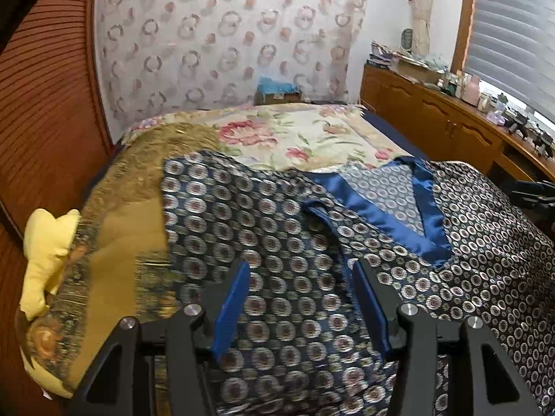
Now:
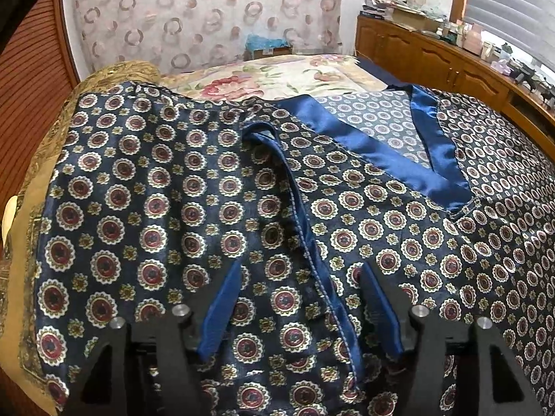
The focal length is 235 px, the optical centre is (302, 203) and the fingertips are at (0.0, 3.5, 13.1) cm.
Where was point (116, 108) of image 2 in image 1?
[203, 178]
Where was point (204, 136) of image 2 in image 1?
[273, 205]
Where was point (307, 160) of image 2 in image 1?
[341, 230]
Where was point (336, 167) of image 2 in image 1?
[361, 236]
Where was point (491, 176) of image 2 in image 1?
[469, 238]
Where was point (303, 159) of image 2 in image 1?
[337, 229]
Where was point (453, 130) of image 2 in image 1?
[444, 201]
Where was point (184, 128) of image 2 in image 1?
[257, 197]
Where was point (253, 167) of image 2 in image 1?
[310, 233]
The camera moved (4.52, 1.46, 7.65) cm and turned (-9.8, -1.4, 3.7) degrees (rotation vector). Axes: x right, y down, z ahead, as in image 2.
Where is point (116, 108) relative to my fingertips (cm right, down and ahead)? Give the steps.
Match in image 1: (203, 178)
Lens distortion: too large to triangulate
Depth ≈ 11.8 cm
Right of the camera ≈ -13.3 cm
Down from the camera ≈ -6.8 cm
From the fingertips = (right, down, depth) - fingertips = (-13.3, -6.8, 11.8) - (0.0, 3.5, 13.1) = (-13.3, -10.3, -1.3) cm
Between the fingers? no
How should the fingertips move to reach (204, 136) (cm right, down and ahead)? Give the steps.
Match in image 1: (273, 205)
Lens distortion: too large to triangulate
Depth ≈ 15.7 cm
Right of the camera ≈ -7.2 cm
Down from the camera ≈ -4.9 cm
From the fingertips = (right, down, depth) - fingertips = (-7.2, -4.9, 15.7) - (0.0, 3.5, 13.1) = (-7.2, -8.4, 2.6) cm
Between the fingers? no
